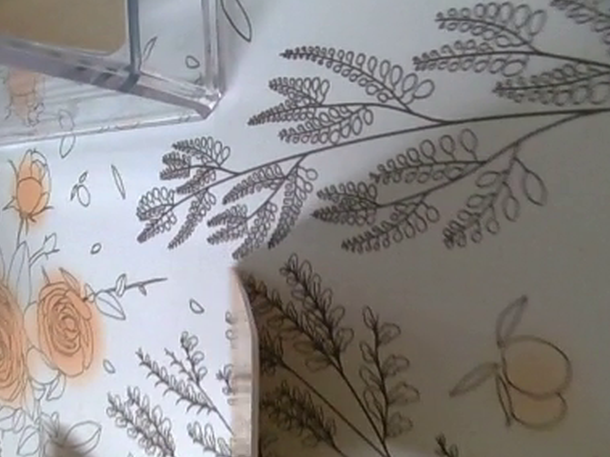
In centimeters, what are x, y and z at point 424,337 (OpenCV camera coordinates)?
(1.9, 1.8, 10.2)

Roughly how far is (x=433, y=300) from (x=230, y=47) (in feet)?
0.20

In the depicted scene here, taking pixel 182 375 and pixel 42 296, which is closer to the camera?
pixel 182 375

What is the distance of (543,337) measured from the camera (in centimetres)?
9.2

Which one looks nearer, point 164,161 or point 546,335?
point 546,335

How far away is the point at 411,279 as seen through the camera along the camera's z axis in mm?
103

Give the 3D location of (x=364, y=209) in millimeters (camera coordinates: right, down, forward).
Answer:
(10, -3, 107)

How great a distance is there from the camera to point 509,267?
0.307 ft

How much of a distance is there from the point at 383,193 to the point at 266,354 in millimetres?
40

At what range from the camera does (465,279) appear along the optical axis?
9.8 cm

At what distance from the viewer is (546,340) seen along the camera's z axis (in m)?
0.09

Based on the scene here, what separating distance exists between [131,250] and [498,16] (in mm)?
91

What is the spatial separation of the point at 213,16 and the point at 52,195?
7.0 cm

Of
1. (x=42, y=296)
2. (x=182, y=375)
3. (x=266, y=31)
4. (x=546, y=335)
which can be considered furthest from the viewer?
(x=42, y=296)

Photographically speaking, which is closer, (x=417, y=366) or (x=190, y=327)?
(x=417, y=366)

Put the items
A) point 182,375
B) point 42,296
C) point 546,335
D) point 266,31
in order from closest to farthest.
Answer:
point 546,335
point 266,31
point 182,375
point 42,296

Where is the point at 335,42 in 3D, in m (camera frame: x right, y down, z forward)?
(0.005, -0.030, 0.108)

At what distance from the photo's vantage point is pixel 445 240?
0.10m

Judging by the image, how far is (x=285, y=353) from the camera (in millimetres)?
119

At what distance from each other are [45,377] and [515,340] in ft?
0.44

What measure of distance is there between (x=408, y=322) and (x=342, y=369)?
0.64 inches

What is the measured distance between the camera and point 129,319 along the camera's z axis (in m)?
0.15

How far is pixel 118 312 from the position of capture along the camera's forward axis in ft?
0.49
